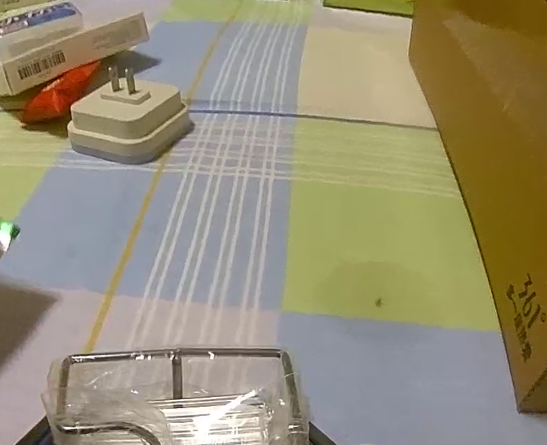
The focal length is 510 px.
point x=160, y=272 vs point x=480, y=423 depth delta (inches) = 2
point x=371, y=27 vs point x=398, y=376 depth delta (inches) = 12
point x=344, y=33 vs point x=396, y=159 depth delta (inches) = 6
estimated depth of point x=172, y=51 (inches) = 17
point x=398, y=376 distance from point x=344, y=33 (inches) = 14
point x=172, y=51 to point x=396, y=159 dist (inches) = 9
